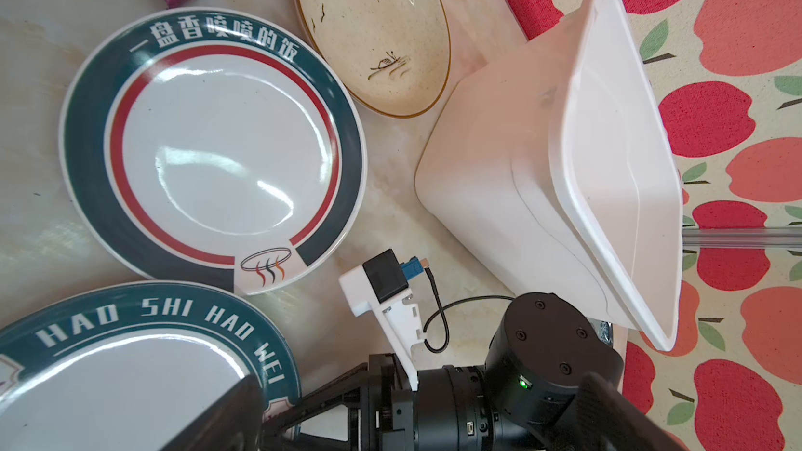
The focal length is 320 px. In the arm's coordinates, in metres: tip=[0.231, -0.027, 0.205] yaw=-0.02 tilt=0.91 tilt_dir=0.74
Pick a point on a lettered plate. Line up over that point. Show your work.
Lettered plate: pixel (211, 135)
Going straight down, the gripper lands at: (250, 305)
Gap right in the image ≈ -0.026 m
Gap up in the image ≈ 0.109 m
Image right, in the arm's axes = (cos(yaw), sin(yaw)) = (cos(-0.02), sin(-0.02)) = (1.000, -0.020)
Image up, in the arm's axes = (-sin(yaw), cos(yaw)) = (0.020, 1.000)
Move = gap right * image right + gap up * image up = -0.026 * (1.000, -0.020) + 0.109 * (0.020, 1.000) = (-0.024, 0.110) m
New position = tip + move = (0.231, -0.027) + (-0.024, 0.110) = (0.207, 0.083) m
Length of the move = sqrt((-0.024)^2 + 0.110^2) = 0.113 m
Lined up already (within 0.02 m)? 0.113 >= 0.02, so no
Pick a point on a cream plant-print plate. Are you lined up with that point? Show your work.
Cream plant-print plate: pixel (368, 2)
Going straight down, the gripper lands at: (250, 305)
Gap right in the image ≈ 0.098 m
Gap up in the image ≈ 0.262 m
Image right, in the arm's axes = (cos(yaw), sin(yaw)) = (cos(-0.02), sin(-0.02)) = (1.000, -0.020)
Image up, in the arm's axes = (-sin(yaw), cos(yaw)) = (0.020, 1.000)
Move = gap right * image right + gap up * image up = 0.098 * (1.000, -0.020) + 0.262 * (0.020, 1.000) = (0.103, 0.260) m
New position = tip + move = (0.231, -0.027) + (0.103, 0.260) = (0.334, 0.233) m
Length of the move = sqrt(0.103^2 + 0.260^2) = 0.280 m
Lined up (within 0.02 m)? 0.280 >= 0.02, so no
